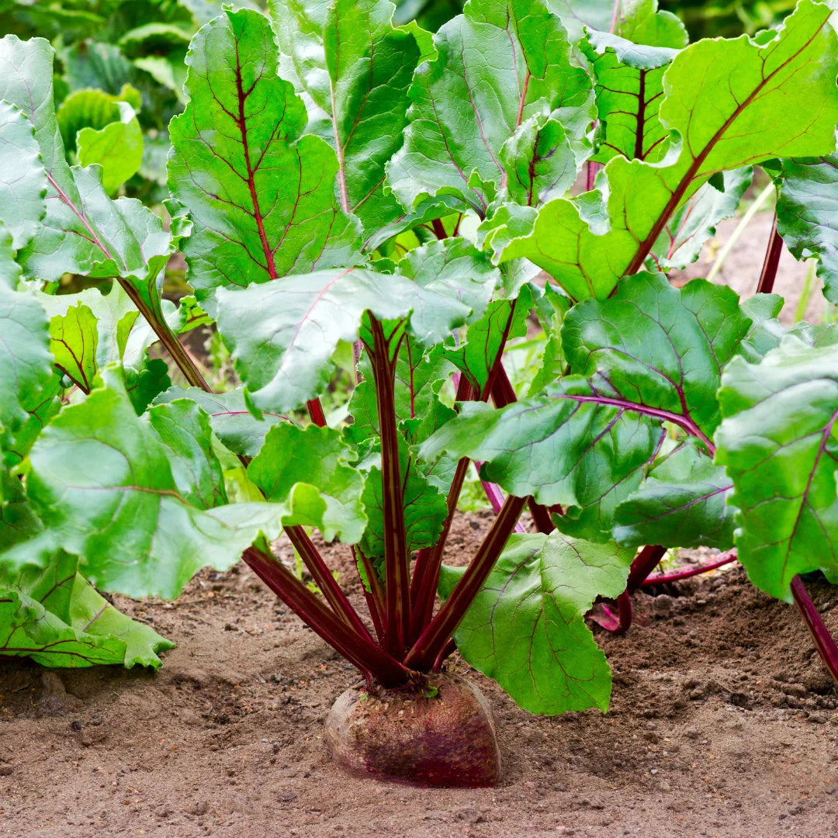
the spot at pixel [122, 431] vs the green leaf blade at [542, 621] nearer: spot at pixel [122, 431]
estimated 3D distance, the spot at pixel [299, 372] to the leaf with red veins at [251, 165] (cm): 13.9
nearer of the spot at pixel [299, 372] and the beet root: spot at pixel [299, 372]
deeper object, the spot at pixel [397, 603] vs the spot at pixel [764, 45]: spot at pixel [397, 603]
